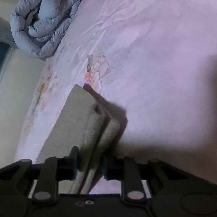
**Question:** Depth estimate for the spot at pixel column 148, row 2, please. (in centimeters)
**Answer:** The depth is 17.3 centimeters.

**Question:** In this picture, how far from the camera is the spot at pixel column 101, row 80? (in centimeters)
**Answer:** I'd estimate 20.8 centimeters.

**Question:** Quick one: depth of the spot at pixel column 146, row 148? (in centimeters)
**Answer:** The spot at pixel column 146, row 148 sits about 11.9 centimeters away.

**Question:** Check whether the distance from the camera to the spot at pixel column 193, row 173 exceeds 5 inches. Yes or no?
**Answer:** no

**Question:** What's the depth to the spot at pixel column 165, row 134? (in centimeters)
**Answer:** That's 10.9 centimeters.

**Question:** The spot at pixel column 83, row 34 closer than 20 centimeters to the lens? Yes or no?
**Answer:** no

